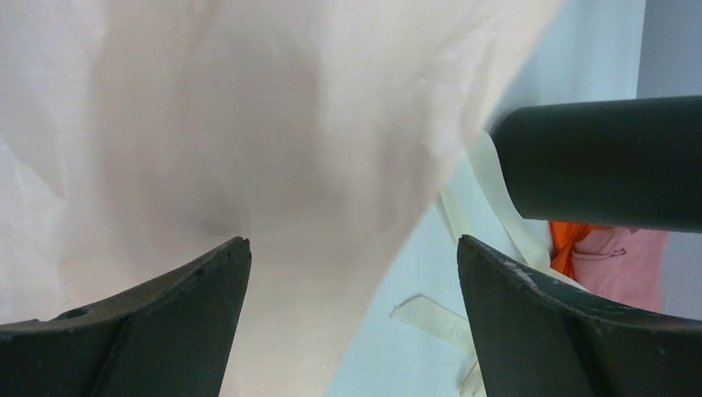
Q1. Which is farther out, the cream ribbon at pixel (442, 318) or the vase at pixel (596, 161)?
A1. cream ribbon

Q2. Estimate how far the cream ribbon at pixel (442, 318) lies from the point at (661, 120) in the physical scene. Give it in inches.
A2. 7.9

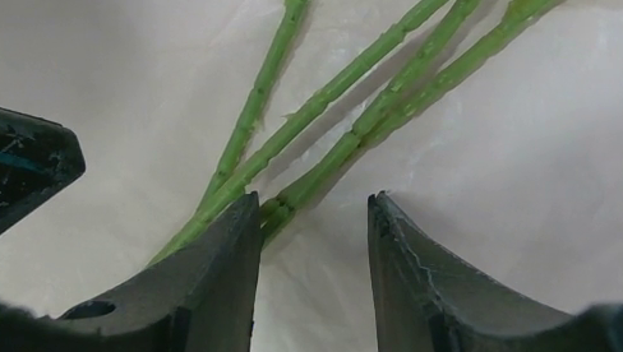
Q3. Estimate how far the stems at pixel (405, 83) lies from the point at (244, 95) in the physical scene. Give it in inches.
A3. 1.8

